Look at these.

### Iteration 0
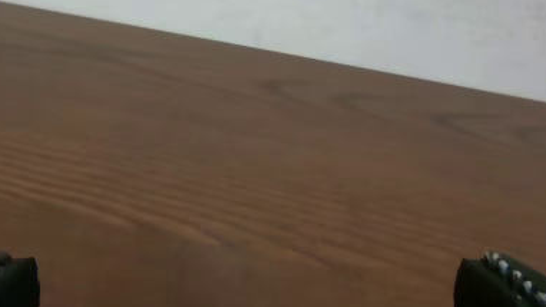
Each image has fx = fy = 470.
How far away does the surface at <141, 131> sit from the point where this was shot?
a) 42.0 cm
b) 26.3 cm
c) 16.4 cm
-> a

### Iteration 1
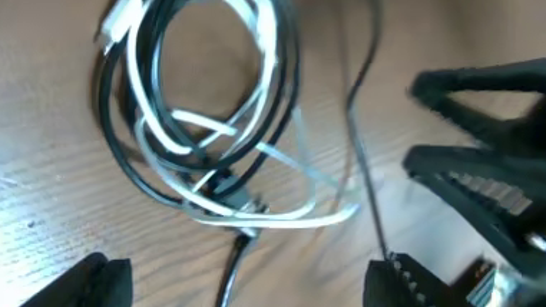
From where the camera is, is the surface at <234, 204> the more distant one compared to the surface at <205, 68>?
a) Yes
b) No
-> a

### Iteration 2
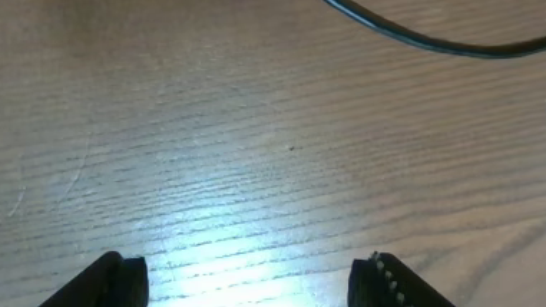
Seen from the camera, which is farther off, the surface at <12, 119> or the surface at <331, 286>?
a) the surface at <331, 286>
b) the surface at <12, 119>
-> a
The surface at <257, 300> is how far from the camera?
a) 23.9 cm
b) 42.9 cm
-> a
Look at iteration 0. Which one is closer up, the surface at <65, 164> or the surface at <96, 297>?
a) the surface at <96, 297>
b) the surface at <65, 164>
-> a

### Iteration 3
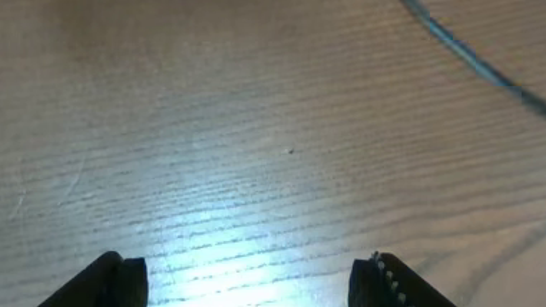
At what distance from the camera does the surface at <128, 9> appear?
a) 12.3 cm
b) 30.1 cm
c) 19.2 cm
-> c
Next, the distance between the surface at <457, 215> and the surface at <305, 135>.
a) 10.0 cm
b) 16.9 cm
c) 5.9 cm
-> a
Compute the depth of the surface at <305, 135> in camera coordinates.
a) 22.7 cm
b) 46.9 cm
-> a
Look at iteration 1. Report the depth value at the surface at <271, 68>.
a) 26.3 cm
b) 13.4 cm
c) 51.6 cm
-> a

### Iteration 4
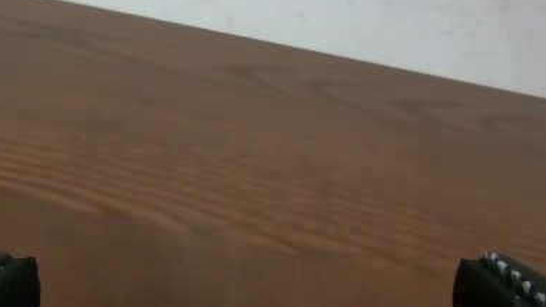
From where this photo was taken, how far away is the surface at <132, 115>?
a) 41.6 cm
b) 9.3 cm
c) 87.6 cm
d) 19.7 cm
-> a
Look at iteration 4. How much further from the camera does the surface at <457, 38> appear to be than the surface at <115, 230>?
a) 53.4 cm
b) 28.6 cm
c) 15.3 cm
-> b
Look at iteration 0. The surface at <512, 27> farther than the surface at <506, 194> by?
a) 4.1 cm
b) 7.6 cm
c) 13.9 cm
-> c
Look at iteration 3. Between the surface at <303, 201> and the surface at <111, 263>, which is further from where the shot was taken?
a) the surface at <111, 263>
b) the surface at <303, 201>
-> b
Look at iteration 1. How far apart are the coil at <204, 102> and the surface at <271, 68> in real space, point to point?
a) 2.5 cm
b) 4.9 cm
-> b
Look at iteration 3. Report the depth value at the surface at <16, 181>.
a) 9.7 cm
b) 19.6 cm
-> b
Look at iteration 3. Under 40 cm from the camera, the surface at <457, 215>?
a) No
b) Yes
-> b
